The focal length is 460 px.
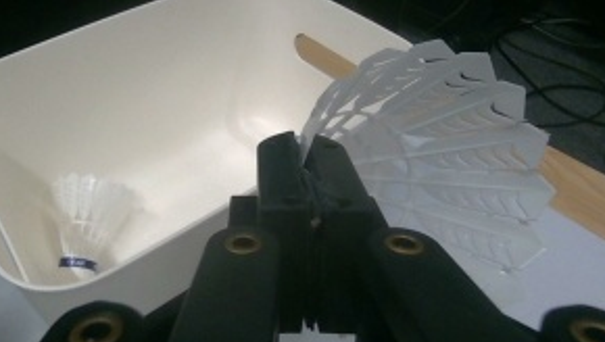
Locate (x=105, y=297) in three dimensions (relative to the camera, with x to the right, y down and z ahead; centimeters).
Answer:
(-8.1, 5.2, 18.1)

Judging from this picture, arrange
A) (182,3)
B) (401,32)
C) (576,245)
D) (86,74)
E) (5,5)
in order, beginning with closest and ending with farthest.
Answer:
(86,74) < (182,3) < (576,245) < (5,5) < (401,32)

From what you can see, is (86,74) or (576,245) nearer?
(86,74)

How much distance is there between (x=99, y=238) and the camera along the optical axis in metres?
0.33

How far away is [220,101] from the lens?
1.367 ft

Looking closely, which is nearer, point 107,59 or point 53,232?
point 107,59

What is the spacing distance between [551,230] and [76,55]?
1.260 feet

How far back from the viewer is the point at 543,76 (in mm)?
1596

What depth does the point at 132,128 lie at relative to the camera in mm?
362

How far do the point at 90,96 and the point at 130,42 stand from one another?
5.0 cm

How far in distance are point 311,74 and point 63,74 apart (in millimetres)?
190

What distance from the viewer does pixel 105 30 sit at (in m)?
0.30

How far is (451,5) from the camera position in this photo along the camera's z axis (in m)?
1.41

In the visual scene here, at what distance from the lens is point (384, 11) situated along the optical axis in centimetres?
149.1

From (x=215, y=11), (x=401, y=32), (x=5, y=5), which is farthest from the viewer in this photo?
(x=401, y=32)

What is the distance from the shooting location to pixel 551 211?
397 mm

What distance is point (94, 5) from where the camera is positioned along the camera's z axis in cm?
116.1

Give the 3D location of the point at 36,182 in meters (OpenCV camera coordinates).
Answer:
(-0.202, 0.009, 0.325)

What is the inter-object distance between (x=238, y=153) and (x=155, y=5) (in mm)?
155

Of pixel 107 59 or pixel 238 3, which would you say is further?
pixel 238 3

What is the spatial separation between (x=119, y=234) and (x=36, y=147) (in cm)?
9.4

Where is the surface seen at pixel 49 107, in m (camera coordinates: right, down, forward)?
(-0.178, -0.045, 0.299)

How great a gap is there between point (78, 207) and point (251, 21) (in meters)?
0.20
